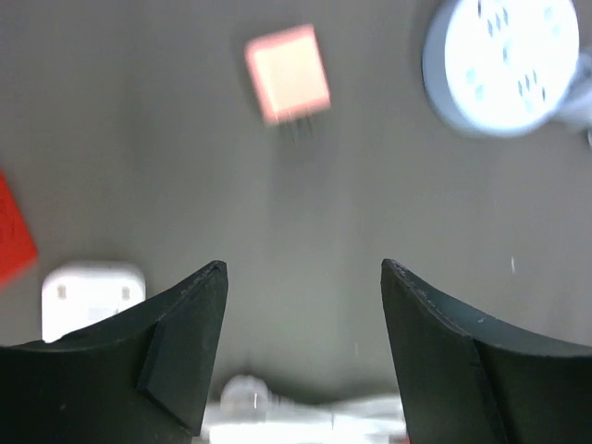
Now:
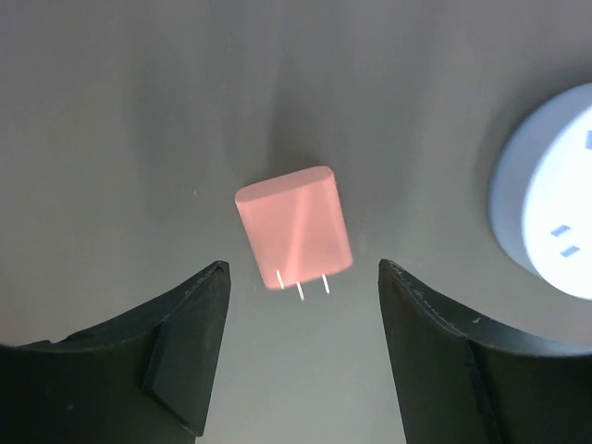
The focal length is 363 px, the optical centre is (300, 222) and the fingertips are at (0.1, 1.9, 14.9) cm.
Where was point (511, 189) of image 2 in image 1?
[435, 50]
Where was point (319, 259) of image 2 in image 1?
[305, 91]
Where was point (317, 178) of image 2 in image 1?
[303, 34]
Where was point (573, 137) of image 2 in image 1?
[467, 6]
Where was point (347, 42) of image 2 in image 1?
out of view
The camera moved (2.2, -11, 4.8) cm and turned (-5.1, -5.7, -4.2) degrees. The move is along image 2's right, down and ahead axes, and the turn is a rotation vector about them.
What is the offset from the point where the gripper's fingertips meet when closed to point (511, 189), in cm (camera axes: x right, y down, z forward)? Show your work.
In image 1: (435, 50)
Lens distortion: small
Without the rotation = (435, 50) rotated by (5.1, 5.7, 4.2) degrees = (501, 12)
Parallax in y = 12 − 189 = -177 px
Pixels from centre = 12 − 222 = -210 px
Depth = (focal length × move down − pixels from centre × move ahead) ÷ parallax = (363 × (-11) − (-210) × 4.8) ÷ (-177) = (-3993 − (-1008)) ÷ (-177) = -2985 ÷ (-177) = 16.9 cm
Right of the camera ≈ 10.0 cm
Down from the camera ≈ -1.6 cm
From the fingertips = (right, down, depth) − fingertips = (10.0, -1.6, 16.9) − (0.1, 1.9, 14.9) = (9.9, -3.5, 2.0) cm
Is that point where the fingertips would close? no
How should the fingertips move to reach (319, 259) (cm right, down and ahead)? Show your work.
In image 1: (305, 91)
Lens distortion: small
Without the rotation = (305, 91) rotated by (5.1, 5.7, 4.2) degrees = (353, 54)
Parallax in y = 54 − 259 = -205 px
Pixels from centre = 54 − 222 = -168 px
Depth = (focal length × move down − pixels from centre × move ahead) ÷ parallax = (363 × (-11) − (-168) × 4.8) ÷ (-205) = (-3993 − (-806.4)) ÷ (-205) = -3186.6 ÷ (-205) = 15.5 cm
Right of the camera = (x − centre x) × depth ÷ focal length = (319 − 300) × 15.5 ÷ 363 = 0.8 cm
Down from the camera = (y − centre y) × depth ÷ focal length = (259 − 222) × 15.5 ÷ 363 = 1.6 cm
From the fingertips = (right, down, depth) − fingertips = (0.8, 1.6, 15.5) − (0.1, 1.9, 14.9) = (0.7, -0.3, 0.6) cm
Is that point where the fingertips would close? maybe
